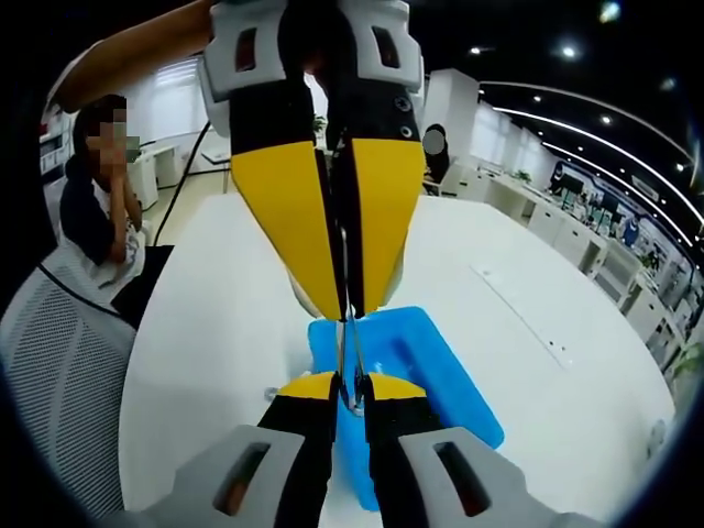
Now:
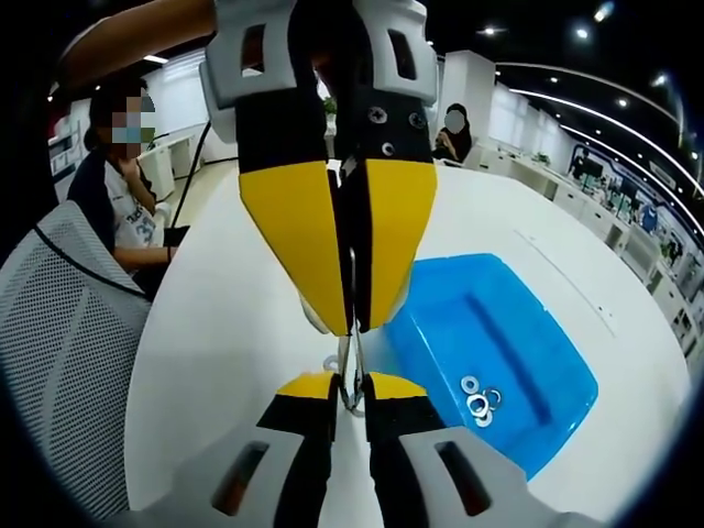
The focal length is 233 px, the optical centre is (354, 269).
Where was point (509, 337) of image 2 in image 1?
[431, 379]
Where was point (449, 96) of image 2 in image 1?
[430, 115]
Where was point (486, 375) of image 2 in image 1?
hidden
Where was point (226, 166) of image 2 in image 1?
[209, 181]
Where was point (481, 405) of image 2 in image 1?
hidden
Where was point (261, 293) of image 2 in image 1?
[223, 332]
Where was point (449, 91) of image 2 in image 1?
[431, 110]
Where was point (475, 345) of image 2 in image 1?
hidden
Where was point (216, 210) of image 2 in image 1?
[190, 245]
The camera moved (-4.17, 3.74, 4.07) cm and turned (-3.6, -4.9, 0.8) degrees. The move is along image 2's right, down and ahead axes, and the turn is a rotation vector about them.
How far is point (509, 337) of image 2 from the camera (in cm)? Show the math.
Same point in image 1: (431, 379)
Lens distortion: too large to triangulate
Depth by eye ≈ 17.0 cm
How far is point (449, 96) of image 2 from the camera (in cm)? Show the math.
Same point in image 1: (430, 115)
Lens distortion: too large to triangulate
Depth by eye ≈ 303.2 cm
